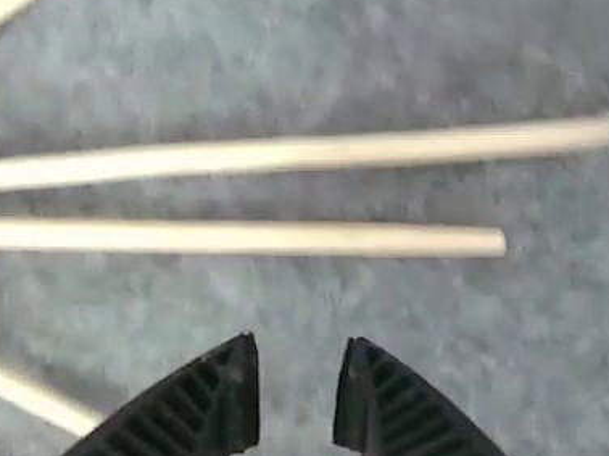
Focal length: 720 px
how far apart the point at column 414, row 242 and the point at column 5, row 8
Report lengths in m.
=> 0.10 m
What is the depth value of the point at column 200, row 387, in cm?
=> 11 cm
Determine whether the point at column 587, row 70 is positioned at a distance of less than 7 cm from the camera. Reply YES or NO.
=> NO
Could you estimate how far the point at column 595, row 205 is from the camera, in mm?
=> 156 mm
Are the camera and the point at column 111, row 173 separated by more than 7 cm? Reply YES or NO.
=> YES
